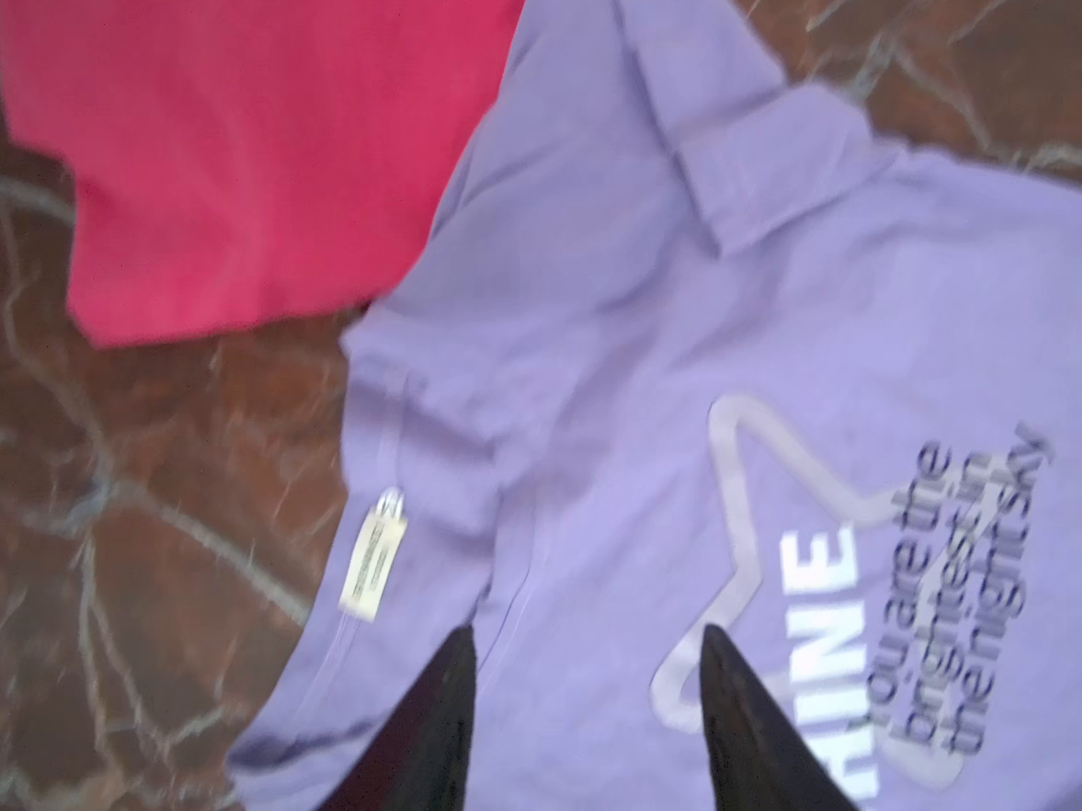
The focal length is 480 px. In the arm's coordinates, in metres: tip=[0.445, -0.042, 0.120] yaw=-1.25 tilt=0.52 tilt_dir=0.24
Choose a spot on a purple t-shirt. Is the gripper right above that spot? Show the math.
Purple t-shirt: pixel (823, 388)
Going straight down, the gripper lands at: (569, 526)
Offset right in the picture ≈ 0.109 m
Offset up in the picture ≈ 0.053 m
Picture right, in the arm's axes = (cos(yaw), sin(yaw)) = (cos(-1.25), sin(-1.25)) = (0.315, -0.949)
Picture up, in the arm's axes = (-sin(yaw), cos(yaw)) = (0.949, 0.315)
Move = offset right × picture right + offset up × picture up = 0.109 × (0.315, -0.949) + 0.053 × (0.949, 0.315) = (0.085, -0.087) m
New position = tip + move = (0.445, -0.042) + (0.085, -0.087) = (0.530, -0.129) m
Distance to move = √(0.085² + (-0.087)²) = 0.122 m
Lined up (within 0.02 m)? 0.122 ≥ 0.02, so no
